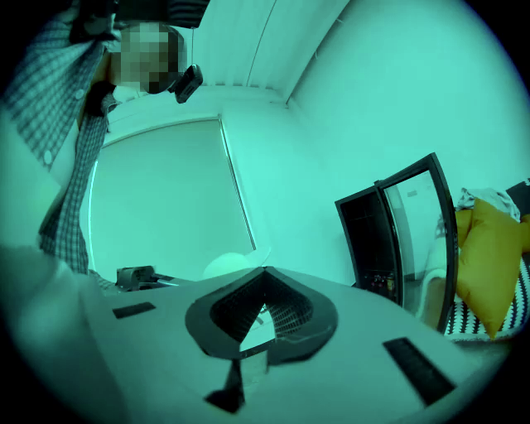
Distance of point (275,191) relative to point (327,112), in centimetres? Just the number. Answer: 104.9
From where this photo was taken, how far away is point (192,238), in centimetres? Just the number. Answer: 94.9
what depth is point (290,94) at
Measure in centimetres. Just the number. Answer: 138.8
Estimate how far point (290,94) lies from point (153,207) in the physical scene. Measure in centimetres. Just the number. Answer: 215.7
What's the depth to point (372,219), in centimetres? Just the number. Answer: 81.7
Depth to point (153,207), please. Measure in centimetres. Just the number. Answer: 89.4
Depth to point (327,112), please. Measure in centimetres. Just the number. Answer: 107.0
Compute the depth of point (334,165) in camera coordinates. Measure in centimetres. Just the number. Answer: 118.6
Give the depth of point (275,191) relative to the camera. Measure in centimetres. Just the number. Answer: 107.6
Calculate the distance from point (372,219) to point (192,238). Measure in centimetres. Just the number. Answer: 148.5
